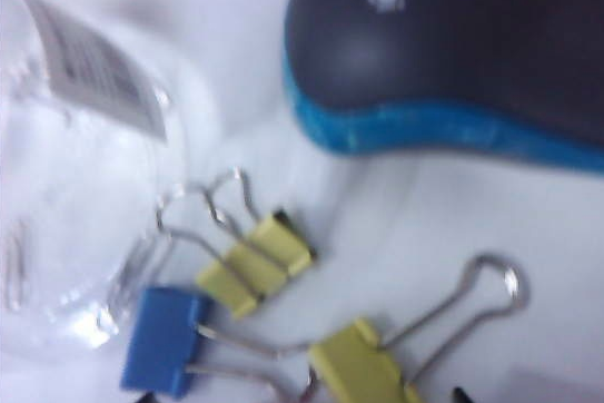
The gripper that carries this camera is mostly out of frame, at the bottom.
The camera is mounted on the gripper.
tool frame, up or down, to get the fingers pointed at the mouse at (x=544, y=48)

up

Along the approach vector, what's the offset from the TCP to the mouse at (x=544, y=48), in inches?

about 1.0 in

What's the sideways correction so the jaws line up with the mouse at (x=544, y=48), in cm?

right 4.0 cm

